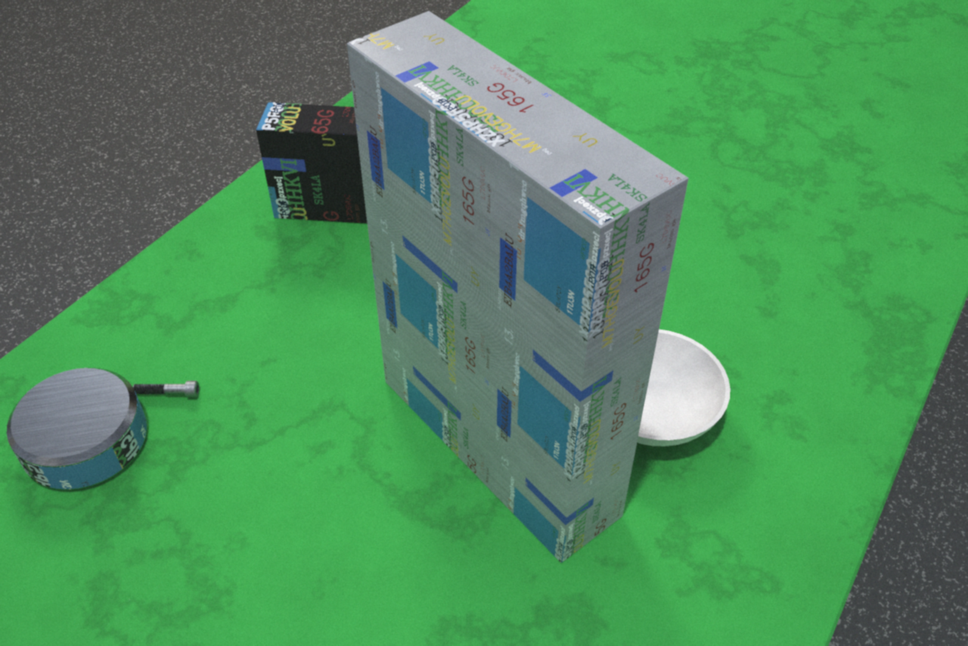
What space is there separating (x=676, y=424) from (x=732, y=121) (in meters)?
0.395

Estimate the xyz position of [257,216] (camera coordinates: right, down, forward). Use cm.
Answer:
(-20.0, -9.4, 83.9)

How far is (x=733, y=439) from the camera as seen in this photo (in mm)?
672

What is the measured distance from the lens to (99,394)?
65.4 cm

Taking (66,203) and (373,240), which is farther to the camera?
(66,203)

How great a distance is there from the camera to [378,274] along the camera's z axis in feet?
2.038

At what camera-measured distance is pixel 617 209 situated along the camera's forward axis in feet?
1.344

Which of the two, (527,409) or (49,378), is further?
(49,378)

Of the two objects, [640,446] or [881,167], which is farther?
[881,167]

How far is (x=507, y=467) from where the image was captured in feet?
1.973

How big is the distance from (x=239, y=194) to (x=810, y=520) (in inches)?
21.76

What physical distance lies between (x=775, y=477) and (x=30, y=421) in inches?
19.86

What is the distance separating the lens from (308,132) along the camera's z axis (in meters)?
0.768

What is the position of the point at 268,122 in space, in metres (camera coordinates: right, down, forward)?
(-0.175, -0.164, 0.776)

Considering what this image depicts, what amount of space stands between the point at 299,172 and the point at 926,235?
0.540 m

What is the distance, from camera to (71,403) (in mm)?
649

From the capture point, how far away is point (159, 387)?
2.271 ft
